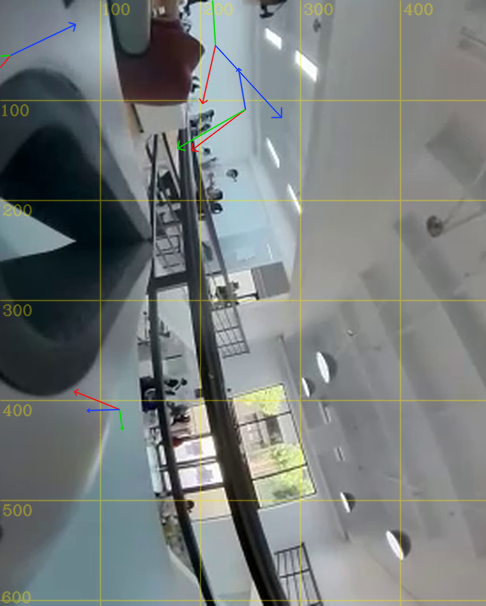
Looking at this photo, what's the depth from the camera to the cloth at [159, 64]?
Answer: 0.5 ft
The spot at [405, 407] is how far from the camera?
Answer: 14.5 ft
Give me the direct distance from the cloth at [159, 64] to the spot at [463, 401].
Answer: 15.2 ft
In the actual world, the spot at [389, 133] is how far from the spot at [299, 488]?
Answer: 25.7 ft
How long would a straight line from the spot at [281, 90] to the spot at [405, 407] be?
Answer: 23.6 ft
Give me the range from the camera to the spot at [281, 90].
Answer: 15.9 ft
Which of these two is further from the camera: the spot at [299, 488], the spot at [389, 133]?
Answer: the spot at [299, 488]
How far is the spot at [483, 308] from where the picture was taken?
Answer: 8.2 ft
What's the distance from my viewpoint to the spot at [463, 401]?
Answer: 10.2 ft
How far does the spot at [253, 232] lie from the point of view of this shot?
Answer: 19.4 ft
